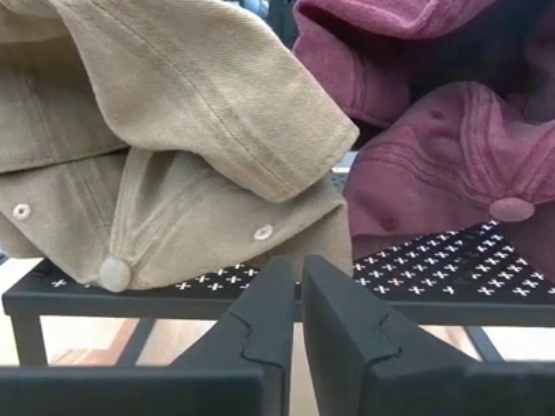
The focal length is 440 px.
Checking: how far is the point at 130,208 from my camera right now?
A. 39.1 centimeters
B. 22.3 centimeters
B. 22.3 centimeters

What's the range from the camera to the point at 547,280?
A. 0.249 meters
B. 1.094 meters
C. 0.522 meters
A. 0.249 meters

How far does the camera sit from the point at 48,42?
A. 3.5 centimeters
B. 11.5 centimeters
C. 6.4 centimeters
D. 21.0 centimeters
D. 21.0 centimeters

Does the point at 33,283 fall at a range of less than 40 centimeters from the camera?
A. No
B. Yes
B. Yes

